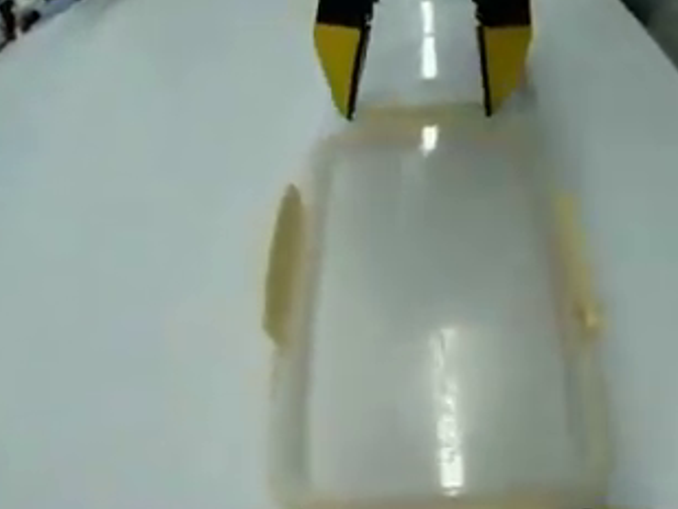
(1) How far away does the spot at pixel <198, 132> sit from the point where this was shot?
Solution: 276 millimeters or so.
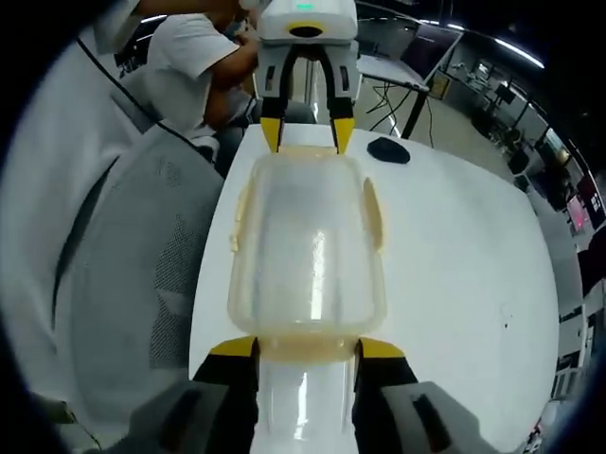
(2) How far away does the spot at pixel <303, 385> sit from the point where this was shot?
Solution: 206 millimeters or so.
